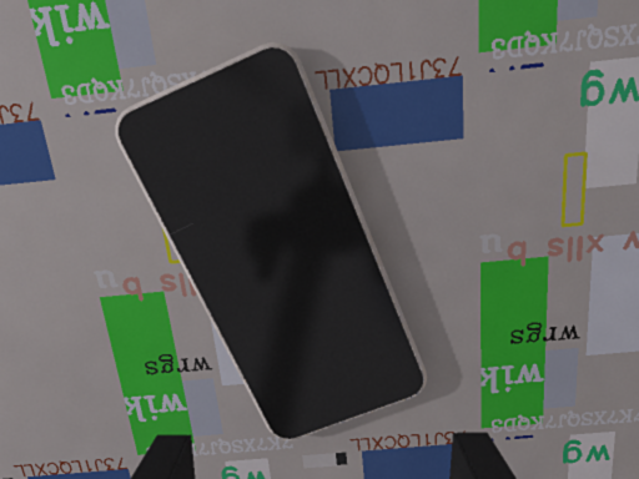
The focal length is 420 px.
Of the spot at <541, 25> and the spot at <436, 383>, the lower depth value goes to the spot at <541, 25>.
The camera sees the phone at <273, 241> at a depth of 16.5 cm.
The distance from the camera to the spot at <94, 75> is 15.9 cm.
Along the camera's viewing axis, the spot at <607, 362> is 18.6 cm out.
Straight-line distance, the phone at <273, 241> to the spot at <305, 213>: 1.6 cm.
